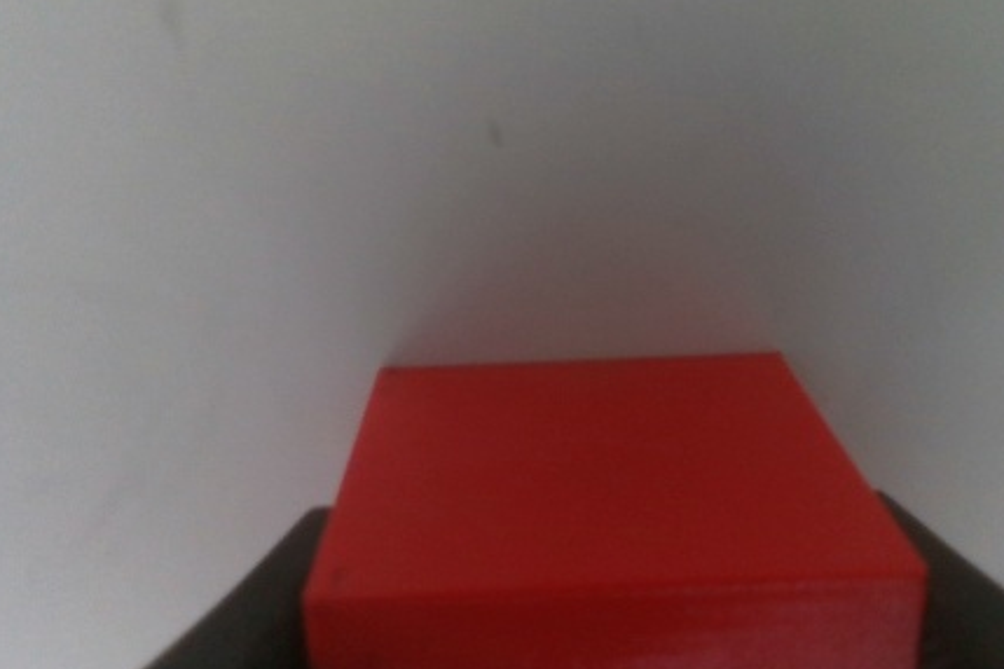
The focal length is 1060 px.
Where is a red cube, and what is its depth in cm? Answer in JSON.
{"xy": [621, 567], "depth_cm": 9.0}
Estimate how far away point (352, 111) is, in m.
0.119
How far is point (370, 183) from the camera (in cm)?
12.2
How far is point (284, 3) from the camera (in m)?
0.115
